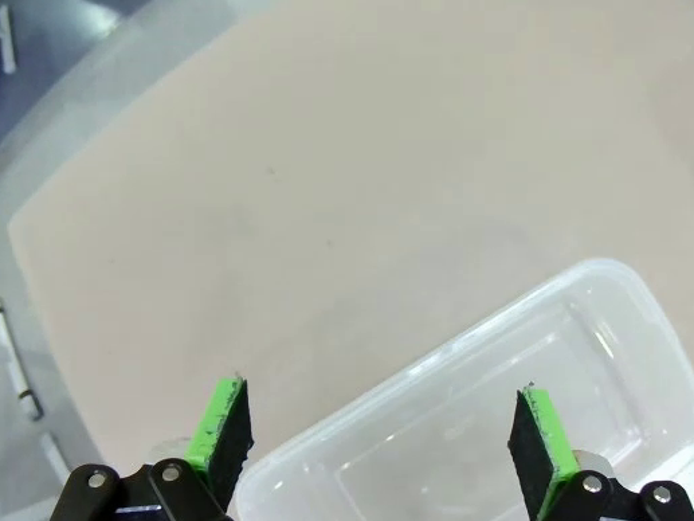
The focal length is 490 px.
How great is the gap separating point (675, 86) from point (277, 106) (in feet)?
1.328

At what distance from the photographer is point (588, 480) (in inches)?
3.57

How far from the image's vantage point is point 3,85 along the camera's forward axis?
1634 millimetres

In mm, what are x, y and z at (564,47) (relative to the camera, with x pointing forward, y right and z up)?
(415, 212, 211)

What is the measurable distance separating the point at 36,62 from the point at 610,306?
2127 millimetres

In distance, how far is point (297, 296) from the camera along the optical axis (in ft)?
1.413

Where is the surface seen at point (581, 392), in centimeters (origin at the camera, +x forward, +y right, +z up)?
(37.9, 20.4, -11.4)

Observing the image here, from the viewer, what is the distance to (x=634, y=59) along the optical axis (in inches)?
15.79

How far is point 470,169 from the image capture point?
417 mm

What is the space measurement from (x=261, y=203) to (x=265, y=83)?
0.124 metres

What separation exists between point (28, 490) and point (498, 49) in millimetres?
2020

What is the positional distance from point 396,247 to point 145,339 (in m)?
0.261

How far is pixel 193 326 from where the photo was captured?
0.445 m

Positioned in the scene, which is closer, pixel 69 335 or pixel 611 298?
pixel 611 298

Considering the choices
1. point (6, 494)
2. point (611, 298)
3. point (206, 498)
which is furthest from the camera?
point (6, 494)

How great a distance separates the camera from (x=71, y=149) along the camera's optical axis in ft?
4.949

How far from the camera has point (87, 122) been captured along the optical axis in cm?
150.7

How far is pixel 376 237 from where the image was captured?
0.425 meters

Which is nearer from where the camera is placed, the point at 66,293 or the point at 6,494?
the point at 66,293

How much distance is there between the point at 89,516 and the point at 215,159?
0.418 metres

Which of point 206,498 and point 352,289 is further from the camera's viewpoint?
point 352,289

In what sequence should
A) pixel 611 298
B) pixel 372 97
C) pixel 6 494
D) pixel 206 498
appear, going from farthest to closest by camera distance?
pixel 6 494 > pixel 372 97 > pixel 611 298 > pixel 206 498

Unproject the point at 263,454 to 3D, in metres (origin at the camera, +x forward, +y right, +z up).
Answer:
(0.421, -0.078, -0.179)
